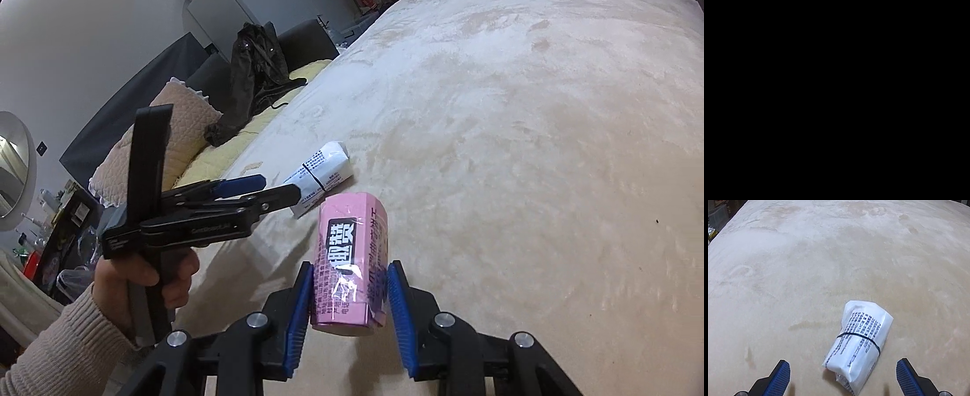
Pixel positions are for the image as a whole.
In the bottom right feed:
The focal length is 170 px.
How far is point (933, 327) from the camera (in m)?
0.19
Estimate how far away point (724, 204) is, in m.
1.62
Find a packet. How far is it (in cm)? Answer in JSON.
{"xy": [858, 350], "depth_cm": 12.5}
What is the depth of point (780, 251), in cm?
26.7
